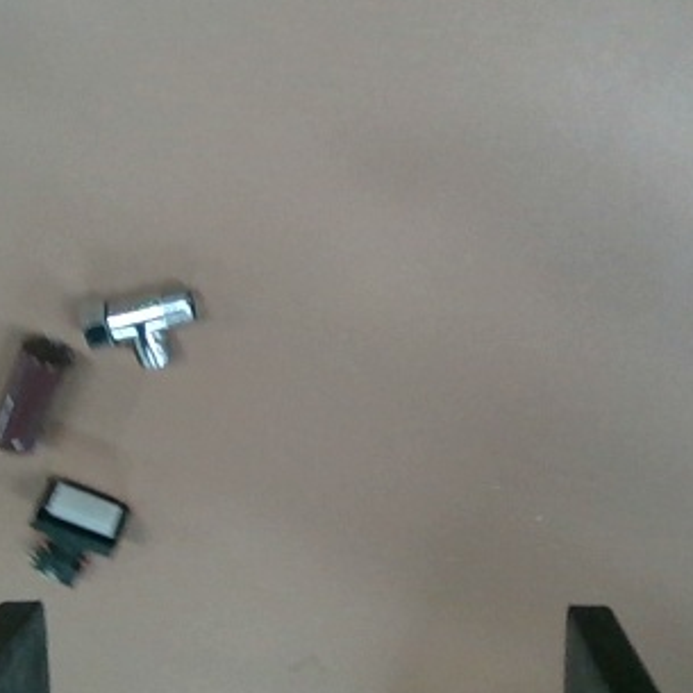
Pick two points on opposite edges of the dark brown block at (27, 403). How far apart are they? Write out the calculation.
Physical size ≈ 6.5 cm
Edges: (10, 450), (52, 340)
Size in the image = √((52 - 10)² + (450 - 340)²) = 118 px
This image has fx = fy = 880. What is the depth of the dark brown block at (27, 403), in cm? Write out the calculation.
Distance from the camera = focal length · physical size / size in the image = 880 · 6.5 / 118 = 48.5 cm
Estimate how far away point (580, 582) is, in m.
0.57
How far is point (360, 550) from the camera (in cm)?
54.9
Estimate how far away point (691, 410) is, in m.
0.52
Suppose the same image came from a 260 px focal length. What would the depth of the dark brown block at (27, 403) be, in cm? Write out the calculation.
Distance from the camera = focal length · physical size / size in the image = 260 · 6.5 / 118 = 14.3 cm
